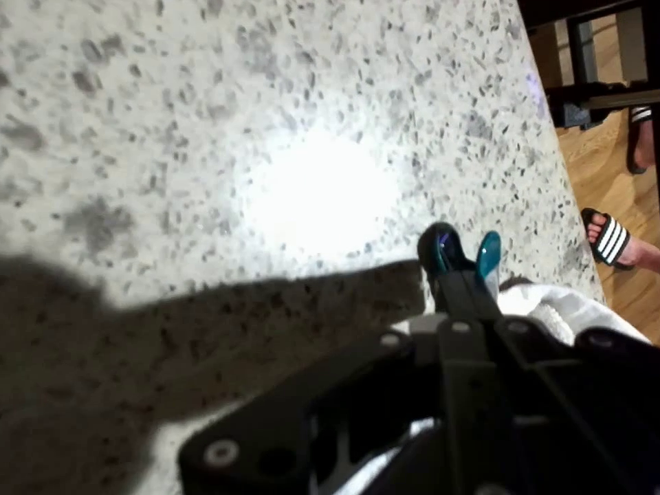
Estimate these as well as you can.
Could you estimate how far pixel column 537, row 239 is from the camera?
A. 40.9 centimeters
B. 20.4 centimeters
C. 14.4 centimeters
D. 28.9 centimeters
B. 20.4 centimeters
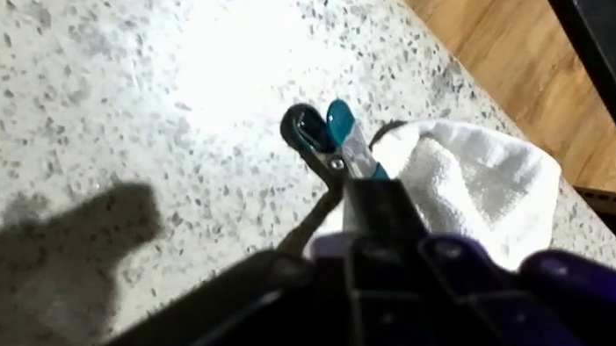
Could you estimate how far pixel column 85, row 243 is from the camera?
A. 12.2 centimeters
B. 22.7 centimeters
B. 22.7 centimeters
